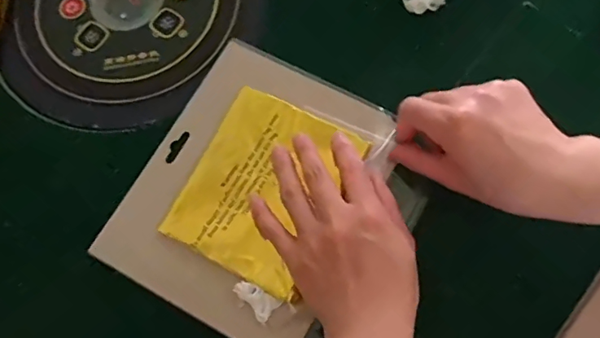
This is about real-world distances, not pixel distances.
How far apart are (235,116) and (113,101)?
4.09 inches

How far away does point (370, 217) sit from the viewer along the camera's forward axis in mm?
313

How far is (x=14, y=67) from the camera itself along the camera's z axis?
1.417 ft

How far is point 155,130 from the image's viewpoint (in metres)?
0.414

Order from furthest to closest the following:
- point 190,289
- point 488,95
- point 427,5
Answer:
point 427,5, point 190,289, point 488,95

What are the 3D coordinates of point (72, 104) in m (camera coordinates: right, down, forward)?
(-0.180, -0.051, 0.418)

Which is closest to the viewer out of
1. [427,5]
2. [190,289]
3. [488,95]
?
[488,95]

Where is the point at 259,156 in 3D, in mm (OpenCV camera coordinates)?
(-30, -9, 383)

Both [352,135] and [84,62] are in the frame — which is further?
[84,62]

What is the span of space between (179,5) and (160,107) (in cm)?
9.2

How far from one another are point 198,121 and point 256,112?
0.157 feet

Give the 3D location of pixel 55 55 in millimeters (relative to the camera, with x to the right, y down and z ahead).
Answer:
(-200, -93, 431)

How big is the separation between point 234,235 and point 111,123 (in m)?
0.141

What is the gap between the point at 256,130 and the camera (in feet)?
1.272

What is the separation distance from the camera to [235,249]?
35.9 centimetres

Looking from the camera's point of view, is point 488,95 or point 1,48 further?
point 1,48

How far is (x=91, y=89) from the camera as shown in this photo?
0.419 meters

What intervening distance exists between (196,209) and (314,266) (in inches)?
4.01

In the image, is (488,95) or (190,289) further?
(190,289)

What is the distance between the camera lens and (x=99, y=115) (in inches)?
16.26

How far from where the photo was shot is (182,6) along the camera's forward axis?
437 mm

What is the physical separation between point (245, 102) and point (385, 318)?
7.50 inches

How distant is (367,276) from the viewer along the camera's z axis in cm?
30.4
